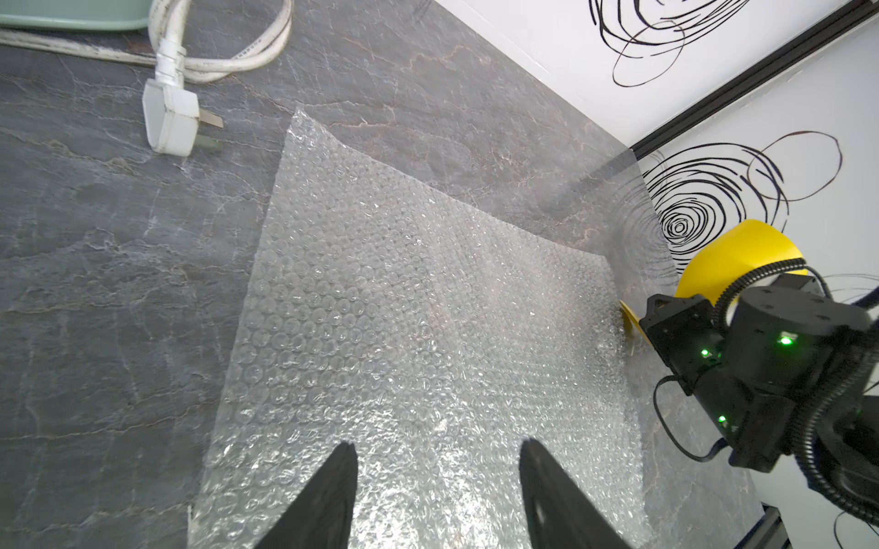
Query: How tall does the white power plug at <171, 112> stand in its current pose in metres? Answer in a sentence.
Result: Its top is 0.034 m up.
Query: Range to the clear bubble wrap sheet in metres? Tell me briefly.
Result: Maybe 0.228 m.
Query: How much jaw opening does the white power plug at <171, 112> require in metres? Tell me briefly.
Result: 0.029 m
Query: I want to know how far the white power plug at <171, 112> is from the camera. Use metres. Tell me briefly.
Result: Around 0.158 m.
